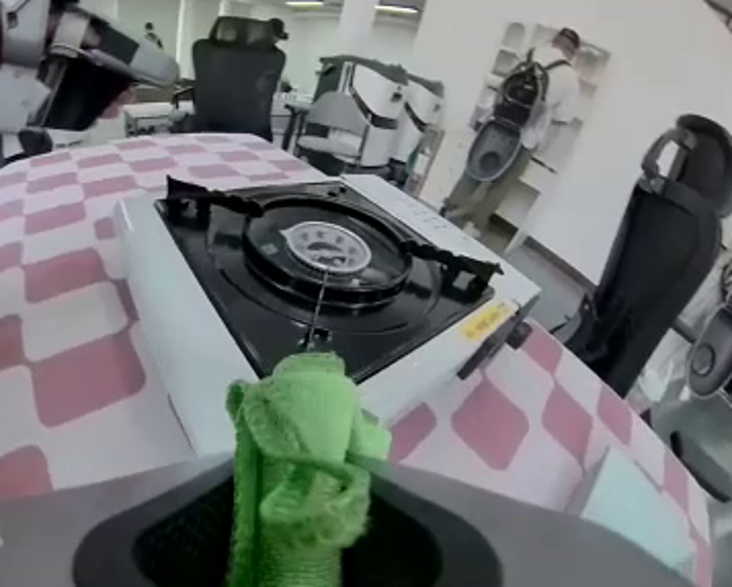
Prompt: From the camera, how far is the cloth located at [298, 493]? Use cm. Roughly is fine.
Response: ~7 centimeters.

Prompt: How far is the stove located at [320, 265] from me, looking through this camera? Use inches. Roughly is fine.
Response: ~8 inches.

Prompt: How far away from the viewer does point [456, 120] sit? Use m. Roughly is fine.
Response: ~2.87 meters.

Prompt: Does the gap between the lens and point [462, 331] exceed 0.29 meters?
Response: No.

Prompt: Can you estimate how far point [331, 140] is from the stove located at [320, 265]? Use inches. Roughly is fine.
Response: ~91 inches.

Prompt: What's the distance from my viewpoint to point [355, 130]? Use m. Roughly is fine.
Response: ~2.22 meters.

